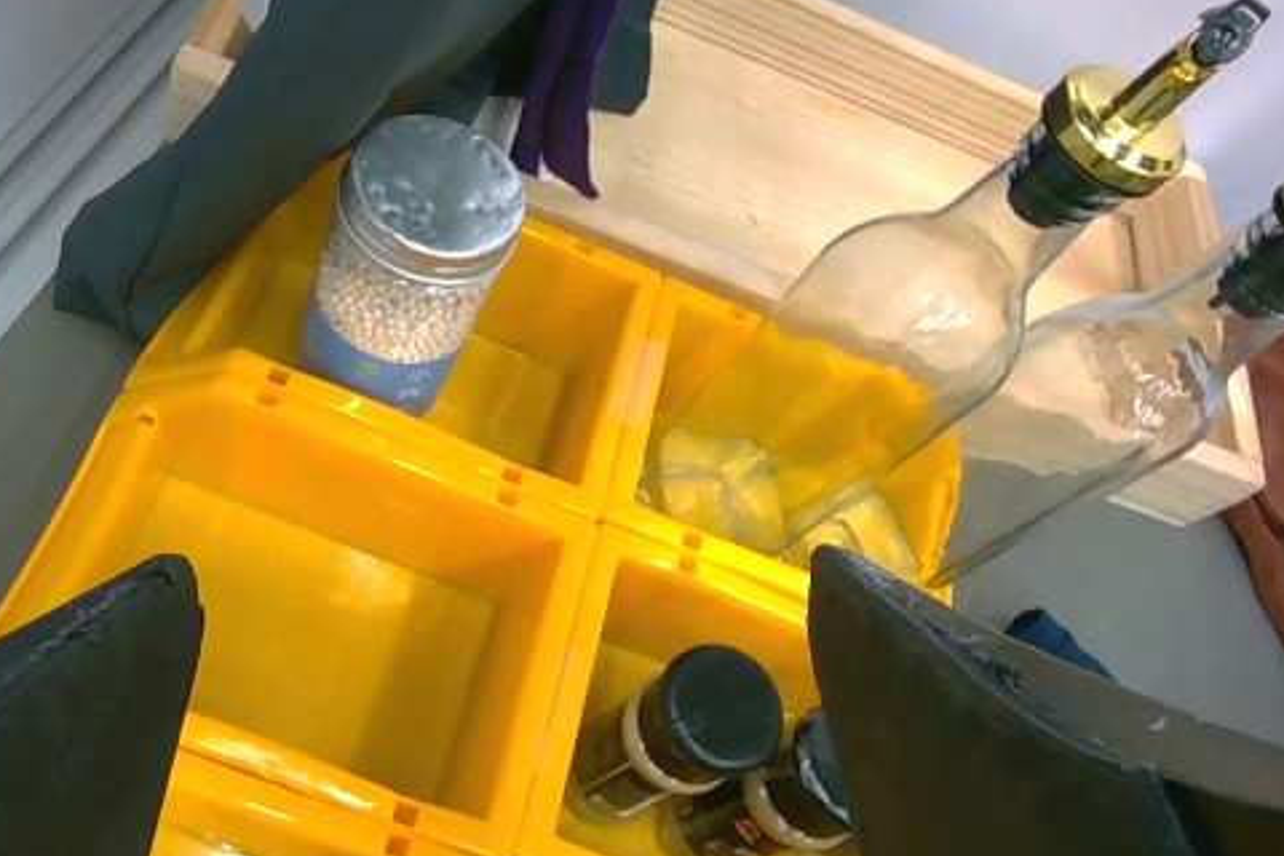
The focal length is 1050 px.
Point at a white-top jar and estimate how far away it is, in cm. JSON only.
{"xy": [434, 199], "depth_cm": 31.7}
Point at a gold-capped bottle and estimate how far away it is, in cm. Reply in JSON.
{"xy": [892, 338], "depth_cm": 30.2}
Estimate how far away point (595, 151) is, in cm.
55.9
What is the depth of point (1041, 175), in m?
0.255
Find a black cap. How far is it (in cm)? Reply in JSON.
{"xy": [712, 707], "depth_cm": 31.8}
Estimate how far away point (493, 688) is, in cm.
37.6
